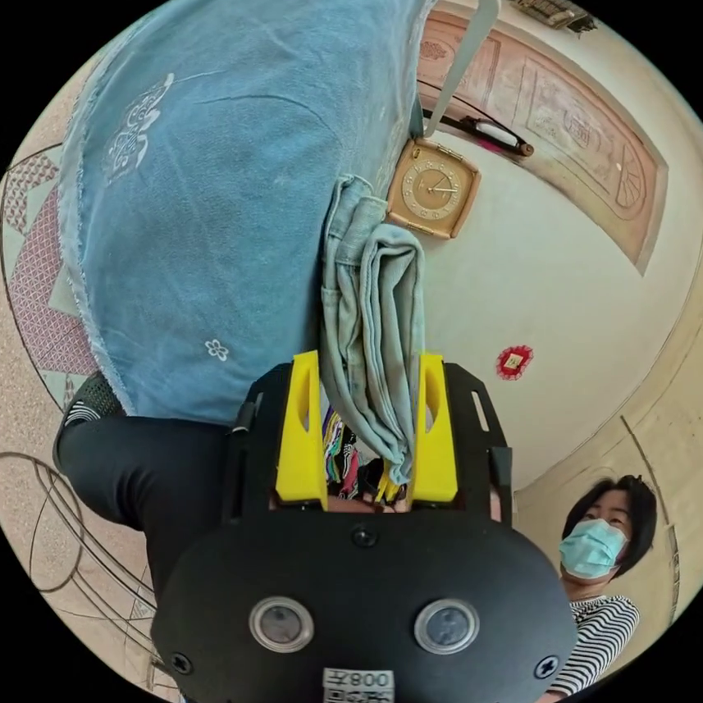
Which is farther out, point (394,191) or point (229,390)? Point (394,191).
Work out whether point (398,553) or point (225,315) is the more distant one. Point (225,315).
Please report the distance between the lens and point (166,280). 4.9 in.
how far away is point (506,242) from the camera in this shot 32.2 in.
